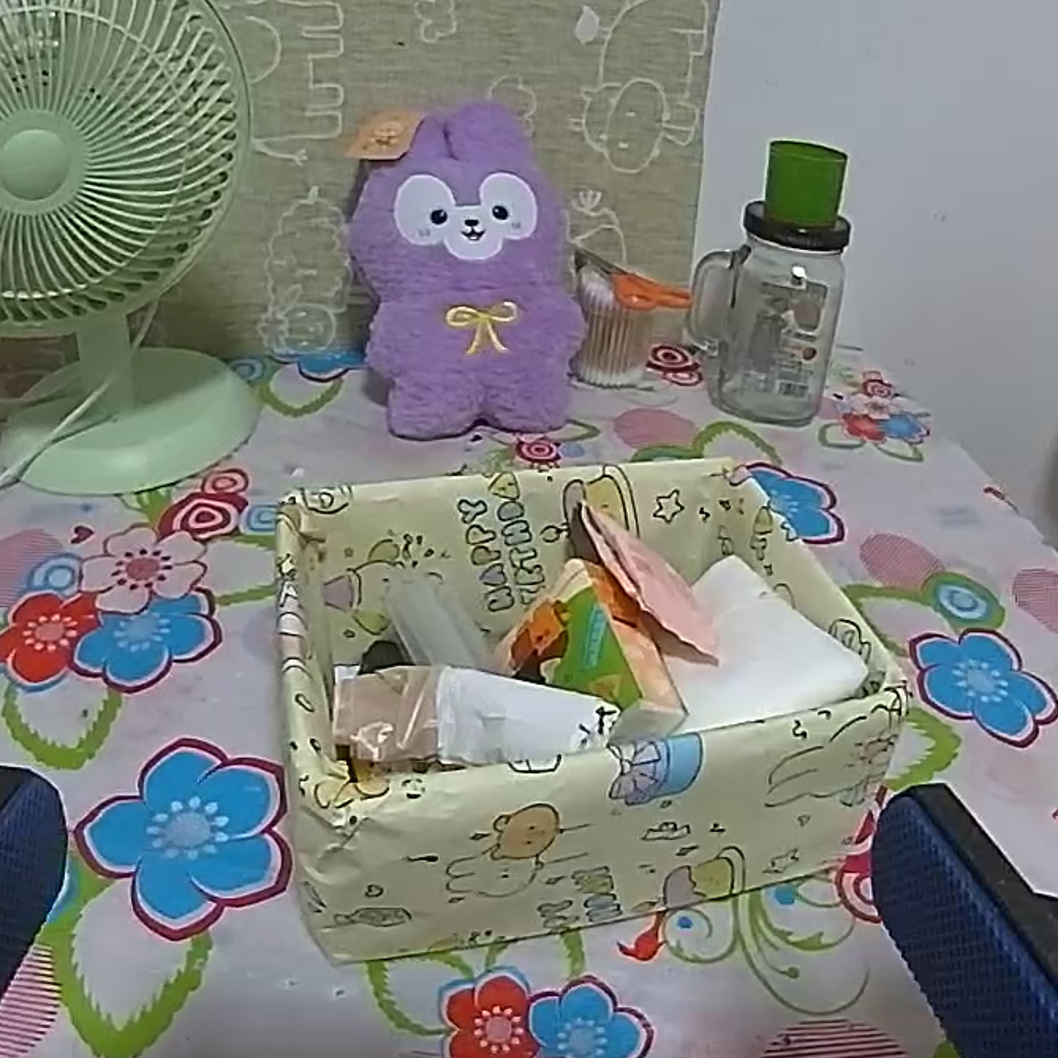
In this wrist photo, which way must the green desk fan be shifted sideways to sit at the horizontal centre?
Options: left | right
right
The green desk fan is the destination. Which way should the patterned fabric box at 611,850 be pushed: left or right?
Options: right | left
left
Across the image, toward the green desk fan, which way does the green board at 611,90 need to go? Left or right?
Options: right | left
left
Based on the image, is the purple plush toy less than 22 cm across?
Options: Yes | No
Yes
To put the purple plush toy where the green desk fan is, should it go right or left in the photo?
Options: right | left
left
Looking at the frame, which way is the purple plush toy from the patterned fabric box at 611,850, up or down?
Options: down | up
up
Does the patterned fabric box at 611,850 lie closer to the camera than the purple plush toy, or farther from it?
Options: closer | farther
closer
